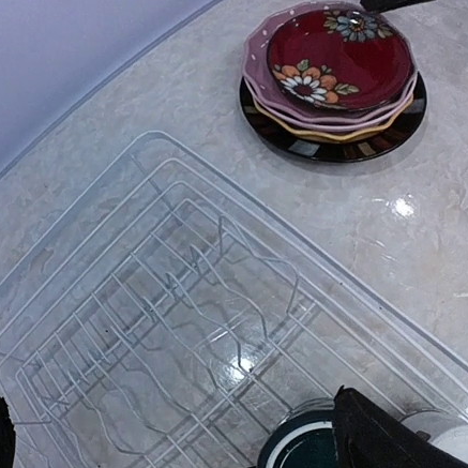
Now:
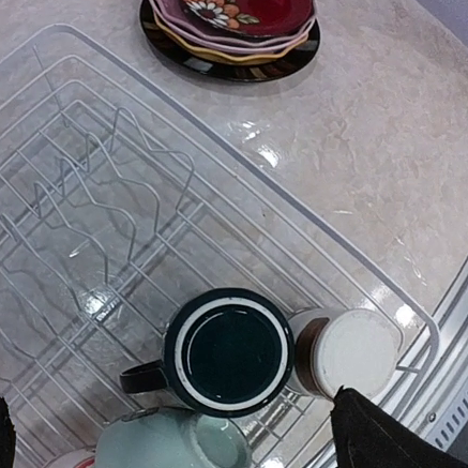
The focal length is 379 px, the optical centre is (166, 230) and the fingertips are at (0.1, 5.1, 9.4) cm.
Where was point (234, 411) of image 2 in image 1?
out of view
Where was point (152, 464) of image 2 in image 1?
out of view
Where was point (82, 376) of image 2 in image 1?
out of view
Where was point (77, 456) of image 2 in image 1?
out of view
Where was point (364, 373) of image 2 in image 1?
out of view
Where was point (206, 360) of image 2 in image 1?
out of view
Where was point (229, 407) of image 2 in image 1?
out of view
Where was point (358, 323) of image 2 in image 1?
[461, 441]
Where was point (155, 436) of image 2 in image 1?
out of view
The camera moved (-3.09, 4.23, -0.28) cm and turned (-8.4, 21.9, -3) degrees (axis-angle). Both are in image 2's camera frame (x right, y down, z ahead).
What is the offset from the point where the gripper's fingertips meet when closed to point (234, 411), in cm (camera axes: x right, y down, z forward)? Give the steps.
In image 1: out of view, so can't triangulate
Depth ~ 20.7 cm
Right of the camera ~ 4.1 cm
Down from the camera ~ 10.8 cm
Offset = (right, down, depth) - fingertips = (4.1, 10.8, 20.7) - (0.1, 5.1, 9.4) = (4.0, 5.7, 11.3) cm
Would the fingertips close on that exact spot? no
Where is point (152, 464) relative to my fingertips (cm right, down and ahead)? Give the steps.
In image 1: out of view, so can't triangulate
Depth ~ 19.7 cm
Right of the camera ~ -0.8 cm
Down from the camera ~ 13.9 cm
Offset = (right, down, depth) - fingertips = (-0.8, 13.9, 19.7) - (0.1, 5.1, 9.4) = (-0.9, 8.8, 10.3) cm
Would the fingertips close on that exact spot? no
